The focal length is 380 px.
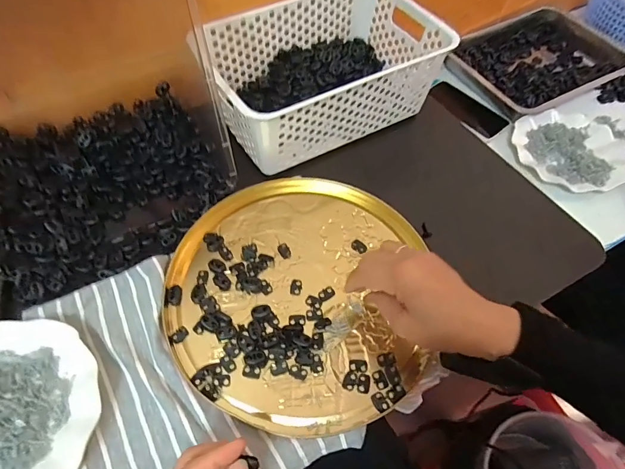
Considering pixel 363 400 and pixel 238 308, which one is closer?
pixel 363 400

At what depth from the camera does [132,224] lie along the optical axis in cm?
46.4

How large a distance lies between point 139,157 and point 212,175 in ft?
0.342

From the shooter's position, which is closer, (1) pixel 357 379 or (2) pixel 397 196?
(1) pixel 357 379

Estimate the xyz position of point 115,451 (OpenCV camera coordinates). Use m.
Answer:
(-0.181, 0.199, 0.327)

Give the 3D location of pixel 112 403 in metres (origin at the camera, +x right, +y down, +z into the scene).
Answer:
(-0.194, 0.163, 0.349)

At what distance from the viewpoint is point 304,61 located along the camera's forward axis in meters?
0.608

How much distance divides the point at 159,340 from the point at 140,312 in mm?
42

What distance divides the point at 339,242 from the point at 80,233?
30.7cm

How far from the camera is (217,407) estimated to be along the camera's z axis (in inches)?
13.92

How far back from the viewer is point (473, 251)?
1.862 feet

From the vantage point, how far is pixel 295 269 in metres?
0.439

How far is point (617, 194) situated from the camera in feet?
2.182

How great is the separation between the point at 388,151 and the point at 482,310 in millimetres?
347

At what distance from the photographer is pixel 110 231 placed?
1.479 ft

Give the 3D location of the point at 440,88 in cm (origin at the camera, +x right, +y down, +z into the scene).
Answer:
(25.0, -28.7, 80.0)

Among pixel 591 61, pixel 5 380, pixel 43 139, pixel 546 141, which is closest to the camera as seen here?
pixel 5 380

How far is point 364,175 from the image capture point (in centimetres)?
61.4

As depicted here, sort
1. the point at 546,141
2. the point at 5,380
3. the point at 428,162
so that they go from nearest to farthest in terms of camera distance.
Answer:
the point at 5,380 < the point at 428,162 < the point at 546,141

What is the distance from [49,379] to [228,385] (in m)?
0.175

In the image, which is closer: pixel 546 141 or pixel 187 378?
pixel 187 378

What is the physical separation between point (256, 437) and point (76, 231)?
1.015 ft

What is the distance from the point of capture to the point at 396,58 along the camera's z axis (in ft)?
2.067
